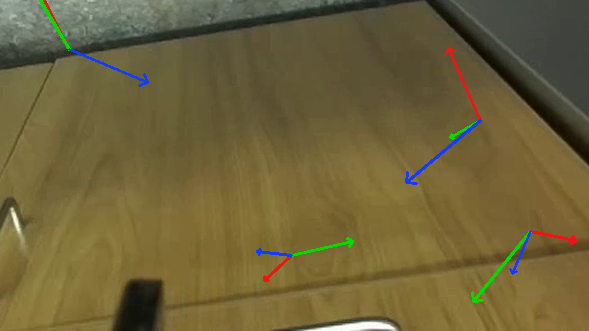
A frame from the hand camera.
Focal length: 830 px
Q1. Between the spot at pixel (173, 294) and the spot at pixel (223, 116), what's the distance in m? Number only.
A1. 0.278

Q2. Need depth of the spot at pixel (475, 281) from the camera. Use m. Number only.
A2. 0.465

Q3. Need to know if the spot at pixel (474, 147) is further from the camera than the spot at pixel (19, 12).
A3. no

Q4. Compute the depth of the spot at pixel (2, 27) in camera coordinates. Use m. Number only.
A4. 1.092

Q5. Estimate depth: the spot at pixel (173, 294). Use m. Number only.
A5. 0.496

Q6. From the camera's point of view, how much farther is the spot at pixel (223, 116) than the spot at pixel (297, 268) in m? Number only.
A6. 0.240

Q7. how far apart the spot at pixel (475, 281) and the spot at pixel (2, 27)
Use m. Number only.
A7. 0.834

